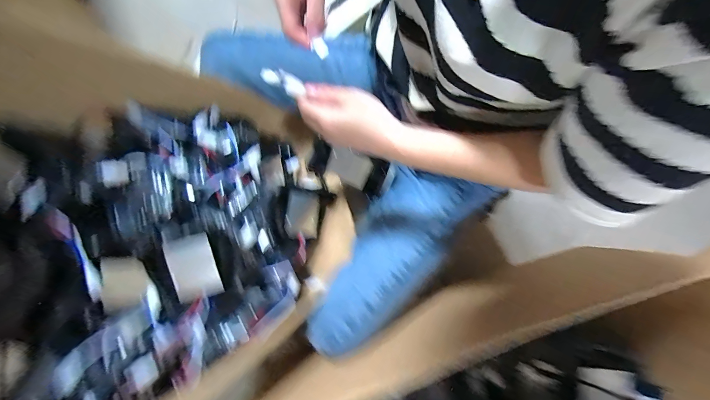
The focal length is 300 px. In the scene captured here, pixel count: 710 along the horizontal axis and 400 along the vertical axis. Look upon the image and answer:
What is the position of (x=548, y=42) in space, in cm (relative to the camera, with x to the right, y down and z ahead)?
(12.1, -9.8, 18.8)

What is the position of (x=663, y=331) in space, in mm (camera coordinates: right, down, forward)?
(503, 214, 491)

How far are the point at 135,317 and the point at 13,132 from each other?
32.1cm

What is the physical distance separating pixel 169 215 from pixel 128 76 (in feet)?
2.26

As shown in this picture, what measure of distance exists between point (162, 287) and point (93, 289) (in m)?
0.09

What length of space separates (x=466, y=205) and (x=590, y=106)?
0.848 ft

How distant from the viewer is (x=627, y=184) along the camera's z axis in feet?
0.67

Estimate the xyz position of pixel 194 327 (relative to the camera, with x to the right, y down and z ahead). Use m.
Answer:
(-0.237, 0.188, 0.443)

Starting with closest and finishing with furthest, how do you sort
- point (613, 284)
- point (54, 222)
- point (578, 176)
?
point (578, 176), point (613, 284), point (54, 222)

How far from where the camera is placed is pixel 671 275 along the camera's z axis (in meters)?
0.33

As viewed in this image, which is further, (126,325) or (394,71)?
(126,325)

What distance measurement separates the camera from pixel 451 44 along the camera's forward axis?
0.24 meters

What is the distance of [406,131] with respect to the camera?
0.30m

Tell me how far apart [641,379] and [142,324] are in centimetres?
81.7

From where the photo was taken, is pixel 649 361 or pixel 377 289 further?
pixel 649 361

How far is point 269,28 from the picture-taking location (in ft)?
3.90

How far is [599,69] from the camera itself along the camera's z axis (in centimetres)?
17.4

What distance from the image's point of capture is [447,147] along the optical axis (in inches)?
12.01

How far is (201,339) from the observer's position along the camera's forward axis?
43.8 centimetres

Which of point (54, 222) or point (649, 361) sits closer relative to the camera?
point (54, 222)

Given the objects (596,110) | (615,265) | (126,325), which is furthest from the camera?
(126,325)

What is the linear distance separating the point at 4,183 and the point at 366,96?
497 mm

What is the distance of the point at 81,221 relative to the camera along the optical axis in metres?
0.45
